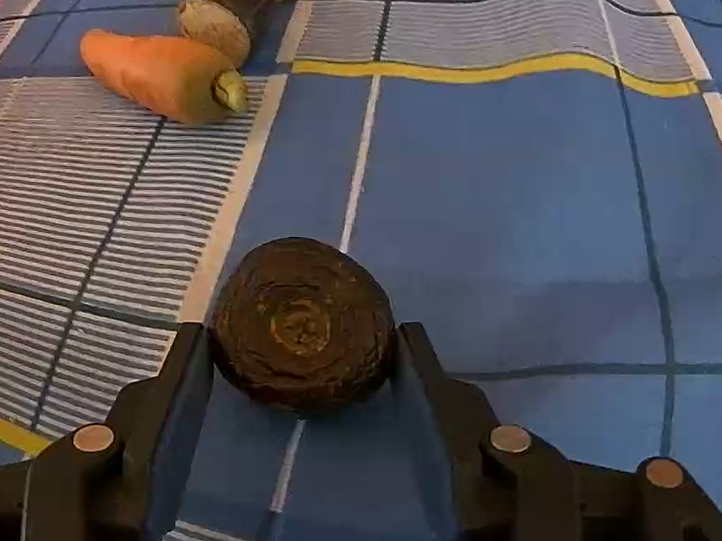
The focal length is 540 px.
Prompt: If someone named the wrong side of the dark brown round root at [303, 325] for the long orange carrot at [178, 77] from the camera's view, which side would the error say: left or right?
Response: right

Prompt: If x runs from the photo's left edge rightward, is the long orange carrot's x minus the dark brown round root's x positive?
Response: no

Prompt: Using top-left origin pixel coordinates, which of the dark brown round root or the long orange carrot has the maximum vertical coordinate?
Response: the dark brown round root

